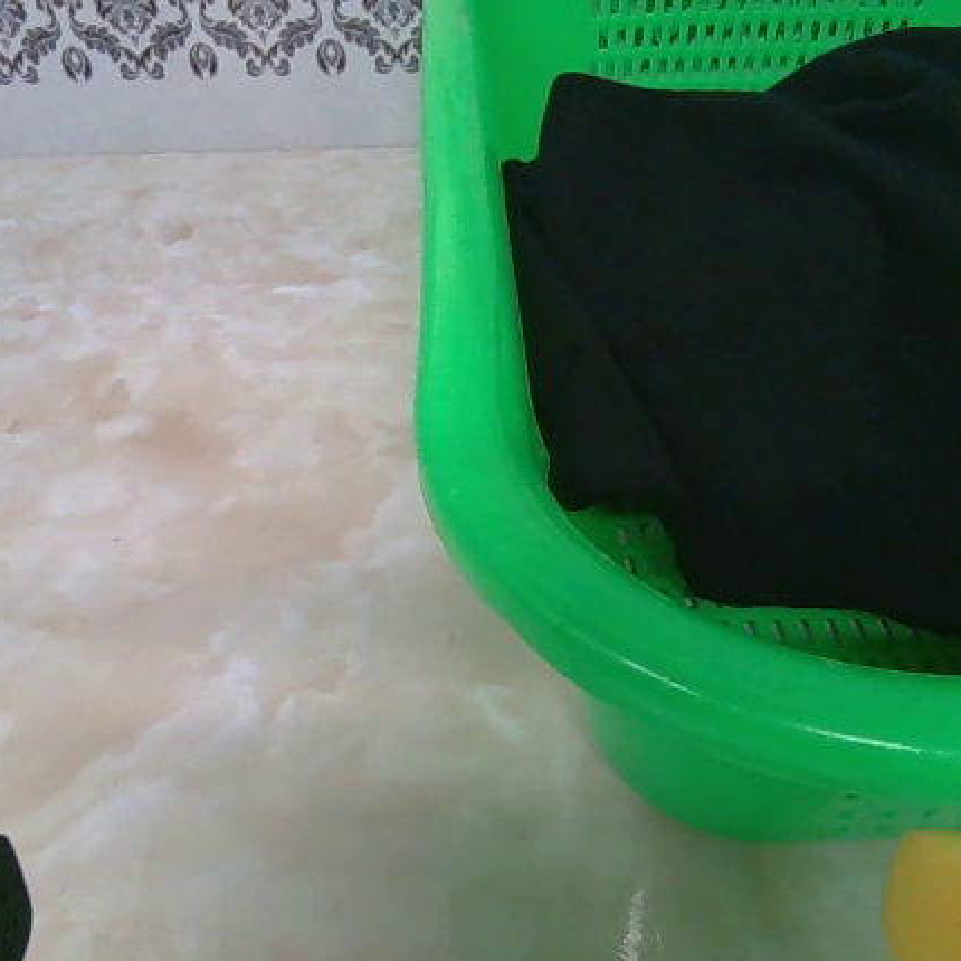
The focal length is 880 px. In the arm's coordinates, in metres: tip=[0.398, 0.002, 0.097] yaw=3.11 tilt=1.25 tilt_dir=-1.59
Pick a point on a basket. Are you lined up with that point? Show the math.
Basket: at (676, 673)
Spot straight below the gripper: below the image
Gap right in the image ≈ 0.024 m
Gap up in the image ≈ 0.018 m
Image right, in the arm's axes = (cos(yaw), sin(yaw)) = (cos(3.11), sin(3.11)) = (-1.000, 0.032)
Image up, in the arm's axes = (-sin(yaw), cos(yaw)) = (-0.032, -1.000)
Move = gap right × image right + gap up × image up = 0.024 × (-1.000, 0.032) + 0.018 × (-0.032, -1.000) = (-0.025, -0.017) m
New position = tip + move = (0.398, 0.002) + (-0.025, -0.017) = (0.373, -0.015) m
Length of the move = √((-0.025)² + (-0.017)²) = 0.030 m
Lined up (within 0.02 m)? 0.030 ≥ 0.02, so no
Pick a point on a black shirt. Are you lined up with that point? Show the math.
Black shirt: at (854, 358)
Spot straight below the gripper: below the image
Gap right in the image ≈ 0.081 m
Gap up in the image ≈ 0.111 m
Image right, in the arm's axes = (cos(yaw), sin(yaw)) = (cos(3.11), sin(3.11)) = (-1.000, 0.032)
Image up, in the arm's axes = (-sin(yaw), cos(yaw)) = (-0.032, -1.000)
Move = gap right × image right + gap up × image up = 0.081 × (-1.000, 0.032) + 0.111 × (-0.032, -1.000) = (-0.085, -0.108) m
New position = tip + move = (0.398, 0.002) + (-0.085, -0.108) = (0.313, -0.106) m
Length of the move = √((-0.085)² + (-0.108)²) = 0.137 m
Lined up (within 0.02 m)? 0.137 ≥ 0.02, so no
